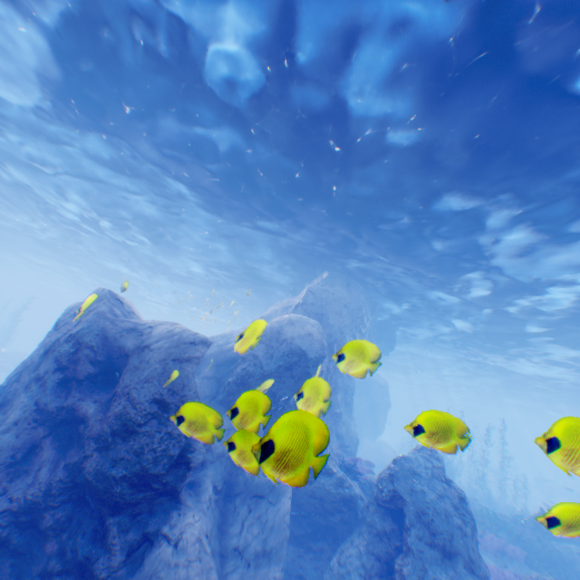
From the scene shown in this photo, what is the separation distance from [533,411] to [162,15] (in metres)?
63.7

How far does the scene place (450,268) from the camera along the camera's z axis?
528 inches

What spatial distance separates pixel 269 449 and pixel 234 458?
0.92m

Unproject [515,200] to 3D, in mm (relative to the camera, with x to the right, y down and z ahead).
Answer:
(6898, -2734, 8883)

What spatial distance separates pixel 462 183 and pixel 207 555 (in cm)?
1147

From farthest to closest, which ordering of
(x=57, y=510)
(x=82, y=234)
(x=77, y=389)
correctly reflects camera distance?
(x=82, y=234)
(x=77, y=389)
(x=57, y=510)

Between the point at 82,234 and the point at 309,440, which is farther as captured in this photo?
the point at 82,234

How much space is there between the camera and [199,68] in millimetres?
7574

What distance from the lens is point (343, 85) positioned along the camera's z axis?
7.04m

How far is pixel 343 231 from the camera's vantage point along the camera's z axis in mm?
12867

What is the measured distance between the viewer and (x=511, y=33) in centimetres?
537

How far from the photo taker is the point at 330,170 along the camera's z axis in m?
9.72

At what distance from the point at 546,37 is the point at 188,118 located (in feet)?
29.2

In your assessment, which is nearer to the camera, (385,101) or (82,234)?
(385,101)

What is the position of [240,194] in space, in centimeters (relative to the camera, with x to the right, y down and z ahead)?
(-209, -405, 1229)

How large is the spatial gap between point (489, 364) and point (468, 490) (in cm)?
1374

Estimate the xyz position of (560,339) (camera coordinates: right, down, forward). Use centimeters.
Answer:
(1641, 300, 1759)

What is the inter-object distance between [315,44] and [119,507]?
10258 mm

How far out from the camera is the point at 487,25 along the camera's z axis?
17.6ft

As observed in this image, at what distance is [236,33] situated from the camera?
6.57 metres

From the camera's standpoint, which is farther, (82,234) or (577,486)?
(577,486)

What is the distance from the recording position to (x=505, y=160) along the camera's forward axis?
7754 mm

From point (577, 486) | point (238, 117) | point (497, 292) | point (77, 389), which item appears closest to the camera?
point (77, 389)
